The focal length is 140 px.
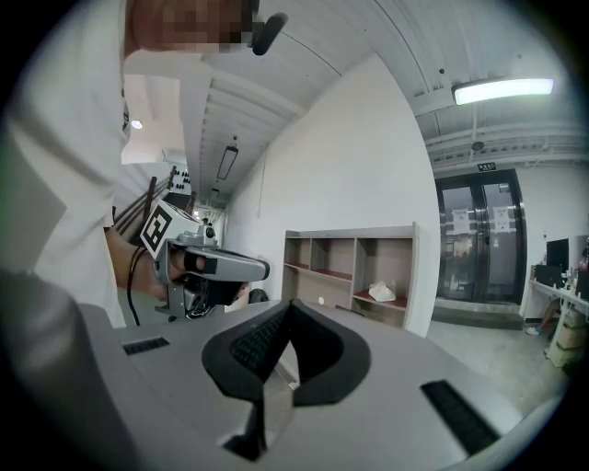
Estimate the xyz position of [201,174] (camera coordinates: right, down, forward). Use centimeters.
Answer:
(-241.4, -152.6, 300.0)

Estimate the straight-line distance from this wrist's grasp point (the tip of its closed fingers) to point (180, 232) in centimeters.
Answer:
18.5

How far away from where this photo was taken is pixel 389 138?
603mm

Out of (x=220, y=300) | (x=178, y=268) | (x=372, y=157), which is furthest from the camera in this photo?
(x=372, y=157)

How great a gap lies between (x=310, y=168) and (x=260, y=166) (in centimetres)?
144.1

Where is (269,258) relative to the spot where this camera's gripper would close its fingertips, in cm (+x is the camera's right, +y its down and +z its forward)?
(-30.5, 24.5, 151.1)

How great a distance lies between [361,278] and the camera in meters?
0.649

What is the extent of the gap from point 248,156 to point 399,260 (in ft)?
9.421

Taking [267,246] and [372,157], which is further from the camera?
[267,246]

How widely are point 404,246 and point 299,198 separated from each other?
92.0 centimetres

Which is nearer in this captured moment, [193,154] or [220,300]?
[220,300]

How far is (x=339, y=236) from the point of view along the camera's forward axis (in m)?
0.716

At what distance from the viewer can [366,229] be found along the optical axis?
702 millimetres

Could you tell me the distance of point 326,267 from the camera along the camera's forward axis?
2.979 feet

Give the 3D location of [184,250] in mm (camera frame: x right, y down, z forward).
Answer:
(-147, 22, 156)

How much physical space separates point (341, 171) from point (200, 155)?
9.235 feet

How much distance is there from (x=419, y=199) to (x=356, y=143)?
1.795 feet

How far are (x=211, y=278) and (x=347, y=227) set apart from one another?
0.791m

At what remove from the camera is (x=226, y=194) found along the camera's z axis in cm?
427.3

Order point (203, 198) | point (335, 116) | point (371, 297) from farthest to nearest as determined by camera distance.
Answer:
point (203, 198), point (335, 116), point (371, 297)

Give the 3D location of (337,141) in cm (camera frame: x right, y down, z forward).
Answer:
(31.9, -70.8, 92.2)

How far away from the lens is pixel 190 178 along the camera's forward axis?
282.7 centimetres

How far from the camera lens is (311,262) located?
861mm

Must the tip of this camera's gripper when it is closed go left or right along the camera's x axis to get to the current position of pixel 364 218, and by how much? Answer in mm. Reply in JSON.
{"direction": "right", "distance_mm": 394}

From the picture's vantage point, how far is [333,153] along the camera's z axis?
0.949 m

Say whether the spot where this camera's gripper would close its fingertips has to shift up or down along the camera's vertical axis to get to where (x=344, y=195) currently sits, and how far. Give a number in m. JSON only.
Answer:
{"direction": "up", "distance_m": 0.301}

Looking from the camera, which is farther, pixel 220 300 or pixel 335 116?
pixel 335 116
